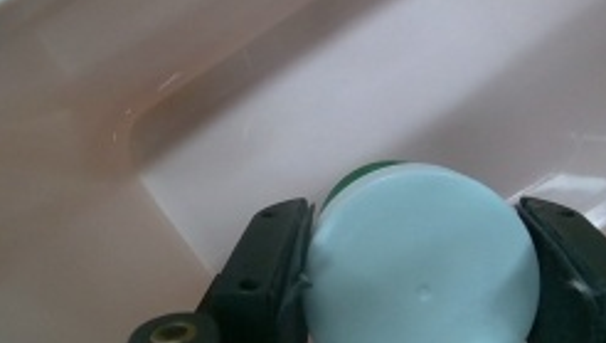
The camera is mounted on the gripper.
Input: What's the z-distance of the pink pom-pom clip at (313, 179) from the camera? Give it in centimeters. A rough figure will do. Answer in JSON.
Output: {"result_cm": null}
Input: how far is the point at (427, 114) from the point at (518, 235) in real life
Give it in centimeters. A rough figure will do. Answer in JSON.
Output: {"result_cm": 13}
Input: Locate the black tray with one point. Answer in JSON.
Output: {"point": null}
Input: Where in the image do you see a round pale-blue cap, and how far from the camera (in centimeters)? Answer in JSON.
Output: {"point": [420, 297], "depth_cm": 9}
